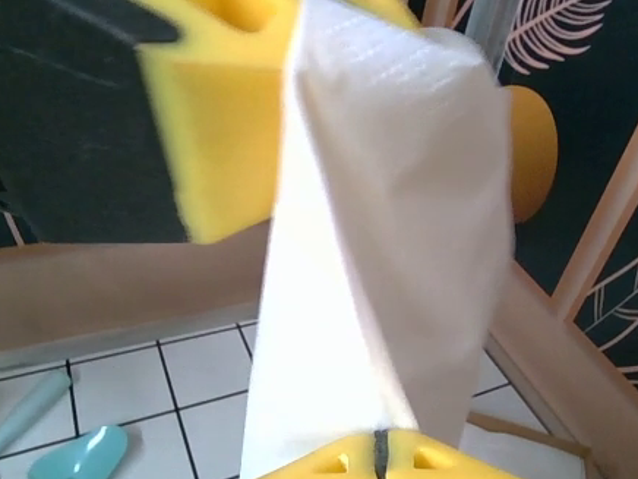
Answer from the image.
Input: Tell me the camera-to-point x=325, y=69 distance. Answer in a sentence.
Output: The z-distance from the camera to point x=325, y=69 is 75 mm.
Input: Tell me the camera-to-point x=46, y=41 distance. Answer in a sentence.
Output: The z-distance from the camera to point x=46, y=41 is 69 mm.
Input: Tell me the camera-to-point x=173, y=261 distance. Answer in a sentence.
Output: The z-distance from the camera to point x=173, y=261 is 749 mm.
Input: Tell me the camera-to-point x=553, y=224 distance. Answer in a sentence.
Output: The z-distance from the camera to point x=553, y=224 is 673 mm.
